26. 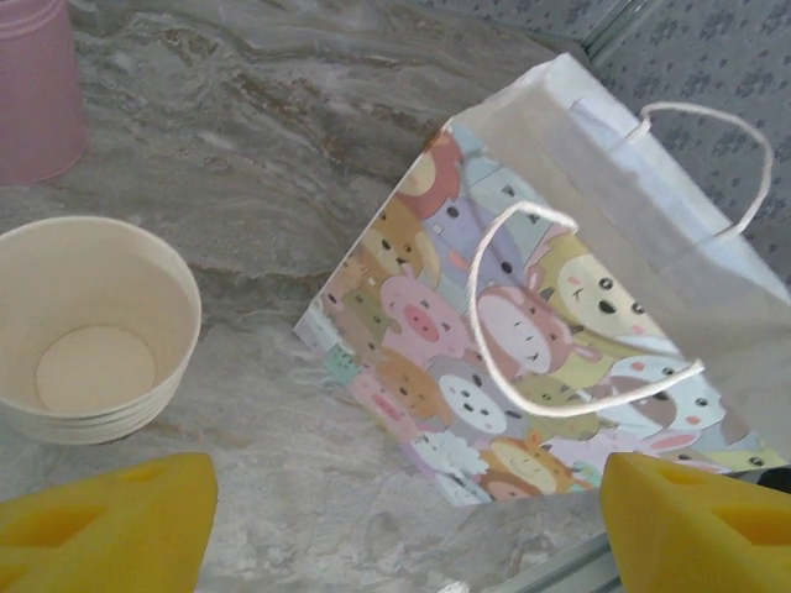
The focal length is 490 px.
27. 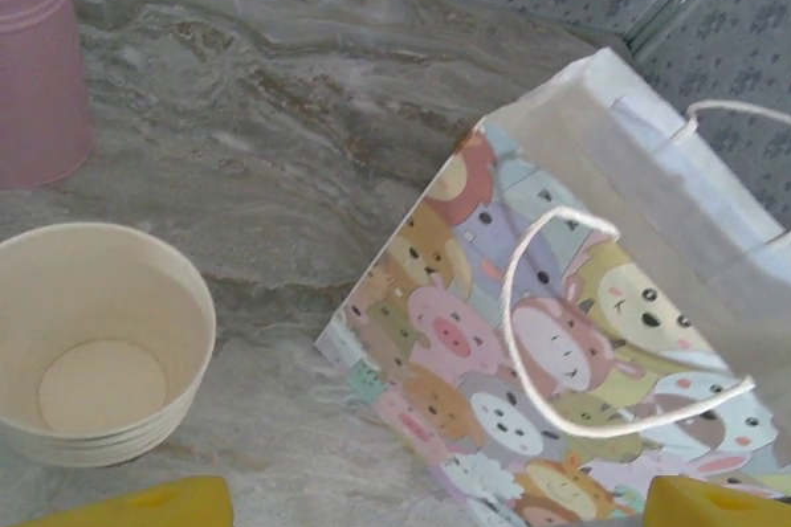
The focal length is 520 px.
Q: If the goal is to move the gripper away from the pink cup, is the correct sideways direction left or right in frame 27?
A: right
